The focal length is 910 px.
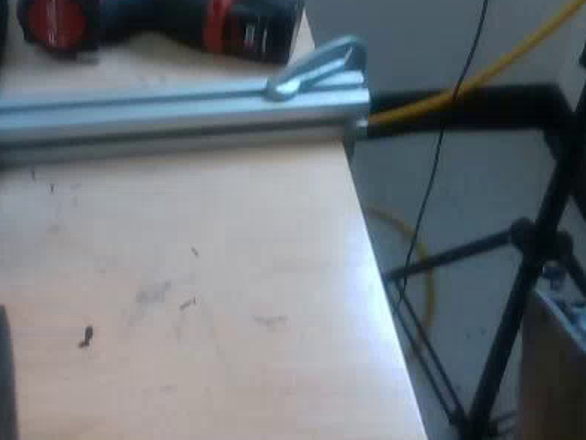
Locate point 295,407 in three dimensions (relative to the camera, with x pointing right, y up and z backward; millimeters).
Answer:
(1, -95, -466)

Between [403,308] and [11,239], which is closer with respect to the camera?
[11,239]

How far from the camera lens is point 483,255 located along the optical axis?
1511 mm

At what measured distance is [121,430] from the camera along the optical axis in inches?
17.81

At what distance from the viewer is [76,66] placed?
64.2cm

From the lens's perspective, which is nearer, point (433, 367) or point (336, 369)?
point (336, 369)

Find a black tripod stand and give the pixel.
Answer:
(547, 217)

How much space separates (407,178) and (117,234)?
3.832 ft

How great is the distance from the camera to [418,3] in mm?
1438

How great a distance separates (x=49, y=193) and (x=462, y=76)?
3.613 feet

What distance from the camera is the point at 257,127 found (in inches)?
23.33

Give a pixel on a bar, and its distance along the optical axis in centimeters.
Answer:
(161, 120), 56.8 centimeters

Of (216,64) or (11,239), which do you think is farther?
(216,64)

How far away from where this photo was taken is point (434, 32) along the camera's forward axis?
1.488 metres

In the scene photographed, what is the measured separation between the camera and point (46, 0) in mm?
613

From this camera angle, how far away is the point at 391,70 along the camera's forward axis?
1535 mm

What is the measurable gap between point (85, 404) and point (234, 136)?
209mm

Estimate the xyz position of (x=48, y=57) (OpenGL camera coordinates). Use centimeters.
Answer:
(-17.6, 11.7, -64.7)

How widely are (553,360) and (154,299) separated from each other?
0.419m
